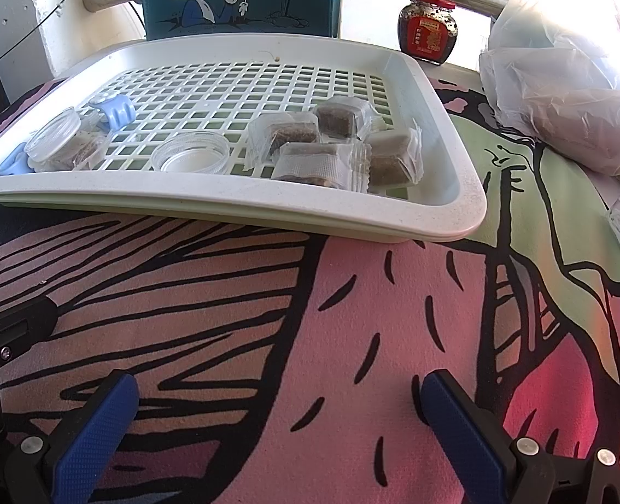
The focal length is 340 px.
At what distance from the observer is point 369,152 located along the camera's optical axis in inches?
6.04

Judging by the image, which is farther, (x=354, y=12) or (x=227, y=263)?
(x=354, y=12)

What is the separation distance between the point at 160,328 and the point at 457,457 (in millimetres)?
114

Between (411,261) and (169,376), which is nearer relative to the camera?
(169,376)

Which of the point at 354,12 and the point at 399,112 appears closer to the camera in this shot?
the point at 399,112

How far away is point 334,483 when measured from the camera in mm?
87

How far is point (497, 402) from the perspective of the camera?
0.349ft

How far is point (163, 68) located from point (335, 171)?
0.870 feet

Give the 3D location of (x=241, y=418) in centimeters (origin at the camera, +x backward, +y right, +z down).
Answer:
(-10.0, -2.2, 5.5)

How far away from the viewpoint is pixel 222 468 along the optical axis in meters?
0.088

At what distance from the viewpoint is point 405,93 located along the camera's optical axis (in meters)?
0.230

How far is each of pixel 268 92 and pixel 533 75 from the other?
246 mm

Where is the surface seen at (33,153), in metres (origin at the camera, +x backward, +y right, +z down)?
(-0.143, -0.162, -0.064)

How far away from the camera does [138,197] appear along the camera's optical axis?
0.116 meters

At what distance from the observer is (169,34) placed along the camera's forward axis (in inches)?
14.24

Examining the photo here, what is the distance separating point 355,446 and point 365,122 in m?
0.162

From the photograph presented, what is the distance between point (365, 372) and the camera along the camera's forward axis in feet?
0.376

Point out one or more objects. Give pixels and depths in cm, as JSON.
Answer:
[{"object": "loose lid", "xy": [192, 152], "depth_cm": 17.4}]
